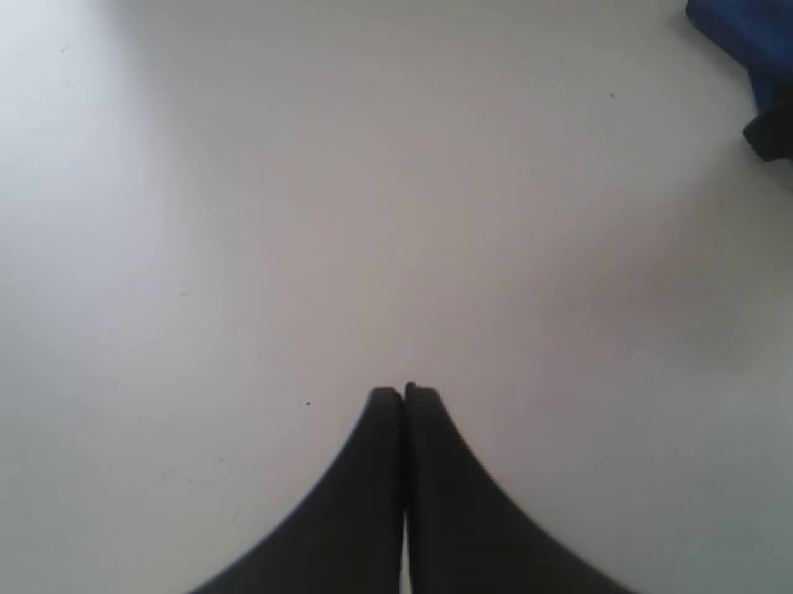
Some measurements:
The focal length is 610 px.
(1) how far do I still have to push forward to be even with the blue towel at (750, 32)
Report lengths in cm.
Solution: 30.6
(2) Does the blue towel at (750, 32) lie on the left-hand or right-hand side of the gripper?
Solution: right
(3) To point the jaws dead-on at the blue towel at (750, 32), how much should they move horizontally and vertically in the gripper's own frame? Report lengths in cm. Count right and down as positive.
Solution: [21.8, -7.6]
